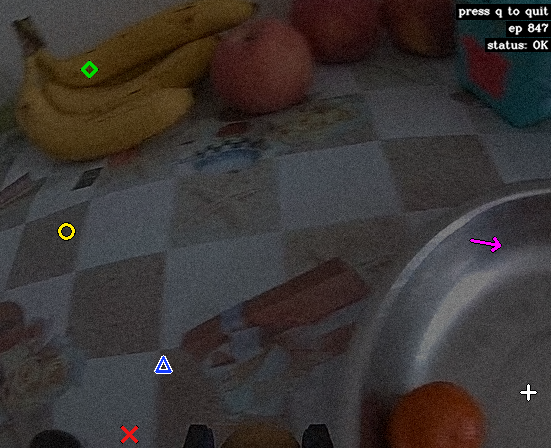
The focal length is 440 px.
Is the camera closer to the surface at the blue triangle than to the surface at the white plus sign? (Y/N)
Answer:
N
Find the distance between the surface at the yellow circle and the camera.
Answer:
~282mm
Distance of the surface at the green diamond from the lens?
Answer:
~334mm
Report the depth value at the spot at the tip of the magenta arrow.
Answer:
~187mm
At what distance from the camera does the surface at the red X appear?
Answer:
~182mm
